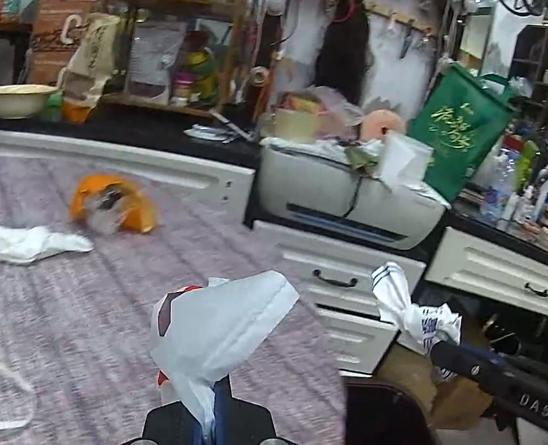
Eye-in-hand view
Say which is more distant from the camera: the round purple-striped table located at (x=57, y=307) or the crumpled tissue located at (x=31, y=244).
the crumpled tissue

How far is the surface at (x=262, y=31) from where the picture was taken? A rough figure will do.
99 cm

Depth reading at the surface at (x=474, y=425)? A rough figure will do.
123 cm

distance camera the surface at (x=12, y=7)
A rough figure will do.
85 cm

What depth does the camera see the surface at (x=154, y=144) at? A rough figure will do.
78 cm

